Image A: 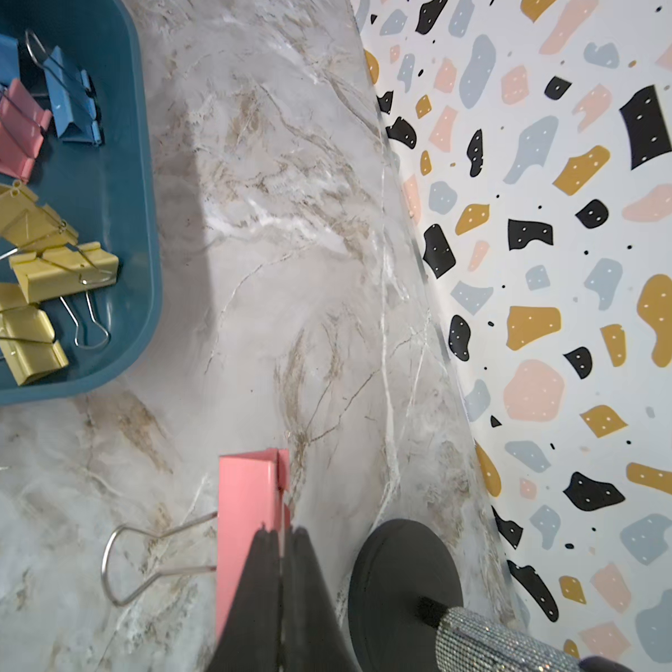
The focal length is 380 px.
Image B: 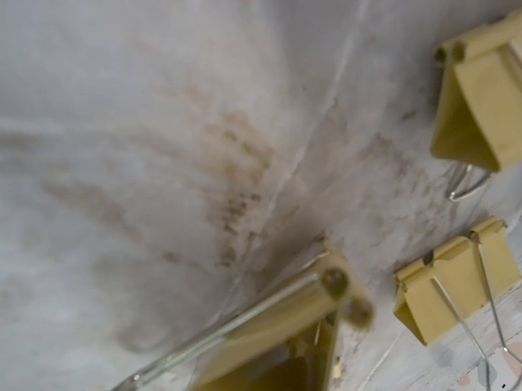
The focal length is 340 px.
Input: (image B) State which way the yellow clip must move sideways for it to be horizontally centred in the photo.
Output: left
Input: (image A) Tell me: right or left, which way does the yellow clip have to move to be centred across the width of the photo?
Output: right
